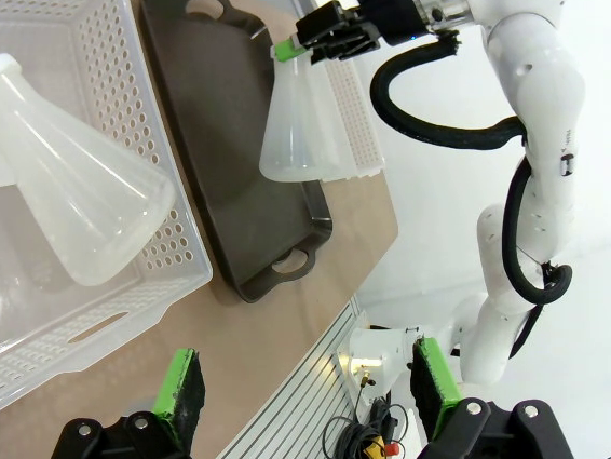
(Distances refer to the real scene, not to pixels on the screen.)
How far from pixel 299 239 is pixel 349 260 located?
19.8cm

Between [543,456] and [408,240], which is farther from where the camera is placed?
[408,240]

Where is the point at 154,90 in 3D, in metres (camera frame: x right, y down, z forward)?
(-0.163, -0.153, 0.387)

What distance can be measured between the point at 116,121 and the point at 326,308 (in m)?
0.454

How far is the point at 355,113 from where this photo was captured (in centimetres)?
85.1

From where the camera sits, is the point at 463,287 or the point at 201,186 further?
the point at 463,287

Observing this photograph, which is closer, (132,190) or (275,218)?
(132,190)

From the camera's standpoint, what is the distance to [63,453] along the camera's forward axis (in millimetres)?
79

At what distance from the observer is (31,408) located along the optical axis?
8.32 inches

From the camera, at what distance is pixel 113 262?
23.0cm

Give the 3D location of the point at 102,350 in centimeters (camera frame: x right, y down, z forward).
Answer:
(-12.3, 7.3, 20.7)

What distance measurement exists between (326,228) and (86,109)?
1.391ft

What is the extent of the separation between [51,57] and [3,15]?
65 millimetres

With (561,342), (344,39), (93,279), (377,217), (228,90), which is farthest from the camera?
(561,342)

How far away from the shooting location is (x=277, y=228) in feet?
1.821

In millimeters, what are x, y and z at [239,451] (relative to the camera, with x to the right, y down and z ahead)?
(-110, 376, 582)

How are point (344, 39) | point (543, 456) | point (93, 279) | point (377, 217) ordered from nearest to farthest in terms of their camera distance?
point (543, 456)
point (93, 279)
point (344, 39)
point (377, 217)

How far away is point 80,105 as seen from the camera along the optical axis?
0.299m

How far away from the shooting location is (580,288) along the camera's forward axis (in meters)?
1.421

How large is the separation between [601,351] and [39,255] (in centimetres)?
205.6

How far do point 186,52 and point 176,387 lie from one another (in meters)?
0.442

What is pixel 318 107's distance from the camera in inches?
17.54

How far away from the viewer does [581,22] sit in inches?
43.99
